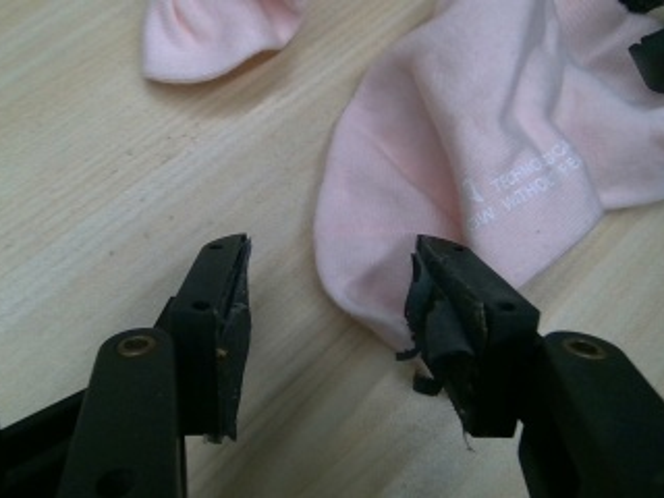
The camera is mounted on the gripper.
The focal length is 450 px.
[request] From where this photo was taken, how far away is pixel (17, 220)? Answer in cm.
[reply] about 11.0 centimetres
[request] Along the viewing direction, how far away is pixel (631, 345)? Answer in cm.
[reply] about 13.1 centimetres
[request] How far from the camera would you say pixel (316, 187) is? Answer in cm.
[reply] about 12.8 centimetres
